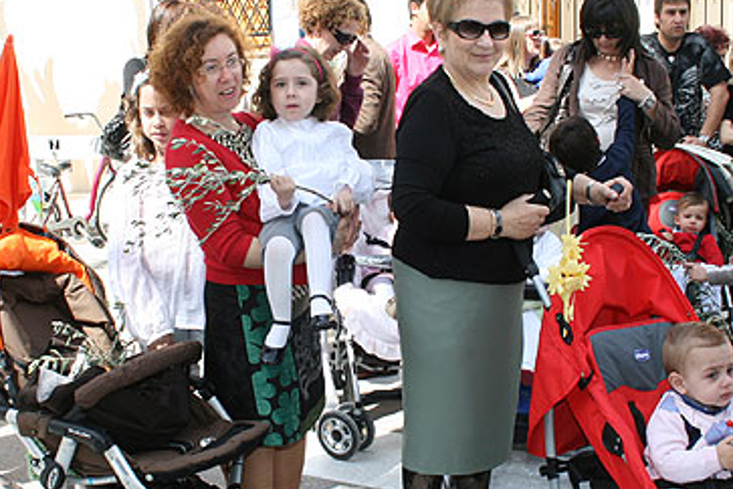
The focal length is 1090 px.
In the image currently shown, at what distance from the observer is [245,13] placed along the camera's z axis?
45.6ft

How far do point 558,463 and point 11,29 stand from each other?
13.7 meters

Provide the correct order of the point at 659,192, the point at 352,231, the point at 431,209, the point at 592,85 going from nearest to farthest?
the point at 431,209 → the point at 352,231 → the point at 592,85 → the point at 659,192

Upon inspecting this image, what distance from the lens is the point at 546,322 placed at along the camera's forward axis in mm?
3729

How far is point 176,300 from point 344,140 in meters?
1.20

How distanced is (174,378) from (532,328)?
2.07m

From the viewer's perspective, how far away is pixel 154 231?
496cm

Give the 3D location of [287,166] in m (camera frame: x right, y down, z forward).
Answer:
(-0.30, -0.29, 4.10)

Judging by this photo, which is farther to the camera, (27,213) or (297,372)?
(27,213)

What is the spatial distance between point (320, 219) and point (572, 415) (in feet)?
3.68

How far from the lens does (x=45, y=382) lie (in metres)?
3.72

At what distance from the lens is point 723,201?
5862mm

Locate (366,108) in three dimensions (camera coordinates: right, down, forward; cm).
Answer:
(0, -80, 640)

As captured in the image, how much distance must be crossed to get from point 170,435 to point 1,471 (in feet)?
7.44

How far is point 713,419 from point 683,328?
12.5 inches

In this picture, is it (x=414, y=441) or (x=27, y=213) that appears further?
(x=27, y=213)

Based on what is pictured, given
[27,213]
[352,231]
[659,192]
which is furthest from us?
[27,213]

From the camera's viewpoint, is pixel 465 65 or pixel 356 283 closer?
pixel 465 65

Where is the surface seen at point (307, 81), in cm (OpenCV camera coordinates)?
(-22, -61, 410)

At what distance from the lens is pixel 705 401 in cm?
348

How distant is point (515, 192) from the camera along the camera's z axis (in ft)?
12.1

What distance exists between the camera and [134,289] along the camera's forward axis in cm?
505

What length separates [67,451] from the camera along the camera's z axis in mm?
3601
